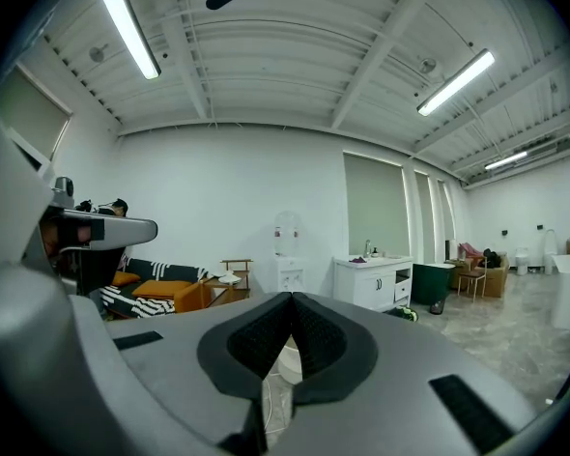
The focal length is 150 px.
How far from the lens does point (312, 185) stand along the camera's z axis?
6.395 feet

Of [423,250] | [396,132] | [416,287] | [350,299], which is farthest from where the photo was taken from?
[423,250]

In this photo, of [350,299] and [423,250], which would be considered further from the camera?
[423,250]

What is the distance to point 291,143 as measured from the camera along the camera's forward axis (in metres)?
1.98

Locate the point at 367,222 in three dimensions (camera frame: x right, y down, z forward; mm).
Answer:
(1304, -77, 2109)

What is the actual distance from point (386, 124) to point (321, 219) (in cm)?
198.7

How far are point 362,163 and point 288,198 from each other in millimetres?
1546

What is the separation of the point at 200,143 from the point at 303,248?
214.7 centimetres

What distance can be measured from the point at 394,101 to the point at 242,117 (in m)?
2.20

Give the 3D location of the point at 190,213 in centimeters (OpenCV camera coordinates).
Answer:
(-123.8, -18.7, 174.2)

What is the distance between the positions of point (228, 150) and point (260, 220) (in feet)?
3.72

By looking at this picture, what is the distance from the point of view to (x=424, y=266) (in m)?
1.52

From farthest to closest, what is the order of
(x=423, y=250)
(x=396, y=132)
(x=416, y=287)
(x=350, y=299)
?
(x=423, y=250)
(x=396, y=132)
(x=416, y=287)
(x=350, y=299)

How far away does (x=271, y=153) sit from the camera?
1934mm

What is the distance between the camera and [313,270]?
1840 mm

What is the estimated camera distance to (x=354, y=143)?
2.13 metres

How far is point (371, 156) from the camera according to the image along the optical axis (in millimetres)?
2157

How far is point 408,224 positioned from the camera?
2.26 metres

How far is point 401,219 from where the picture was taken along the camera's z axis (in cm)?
224.1

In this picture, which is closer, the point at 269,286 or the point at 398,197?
the point at 269,286

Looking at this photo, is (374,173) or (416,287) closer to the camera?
(416,287)

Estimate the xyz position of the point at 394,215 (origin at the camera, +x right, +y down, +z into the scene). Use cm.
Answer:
(195.9, -20.3, 222.1)

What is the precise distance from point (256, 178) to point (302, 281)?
1407 mm
